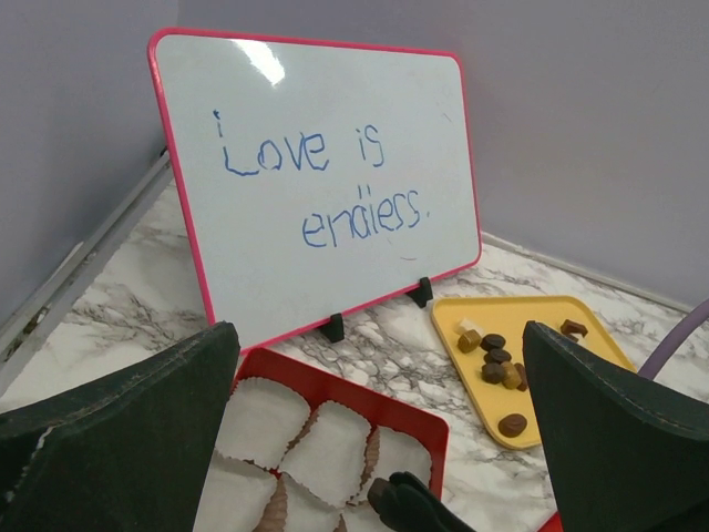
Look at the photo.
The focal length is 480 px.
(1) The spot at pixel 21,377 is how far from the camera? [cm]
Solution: 42.5 centimeters.
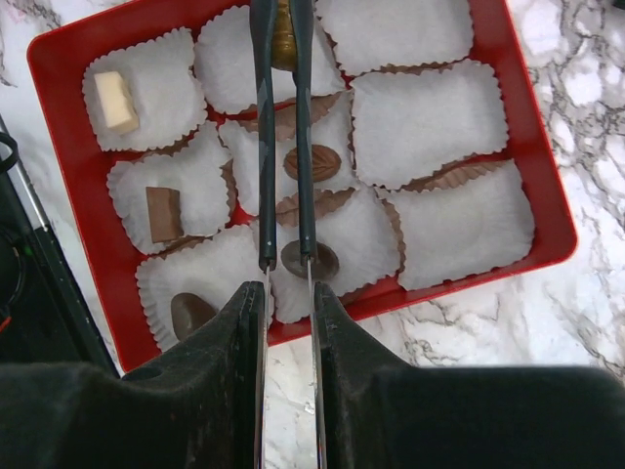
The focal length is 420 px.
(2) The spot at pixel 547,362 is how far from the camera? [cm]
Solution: 26.9 centimeters.
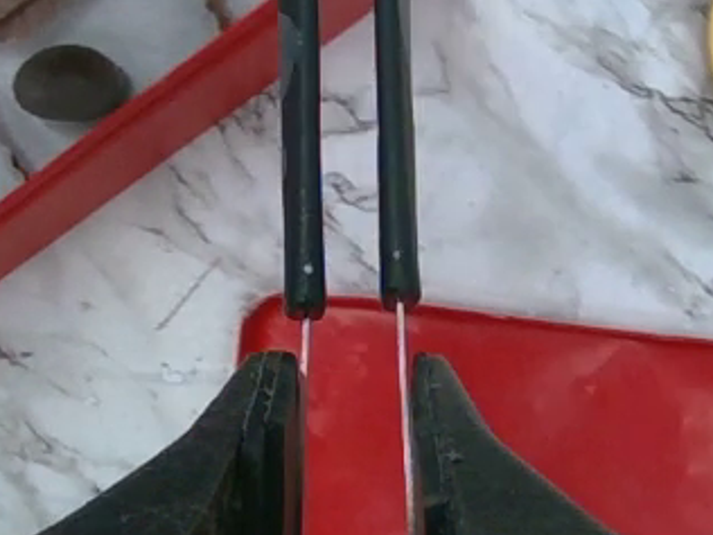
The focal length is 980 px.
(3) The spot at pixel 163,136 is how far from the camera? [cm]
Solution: 30.9 centimeters.
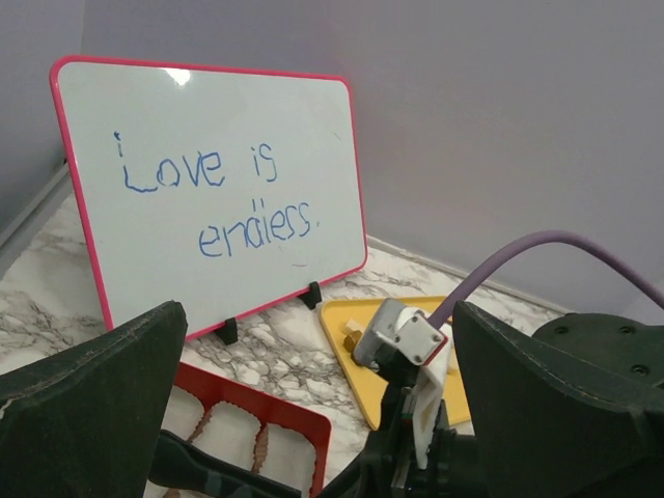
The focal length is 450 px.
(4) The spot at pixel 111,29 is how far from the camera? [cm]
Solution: 64.5 centimeters.
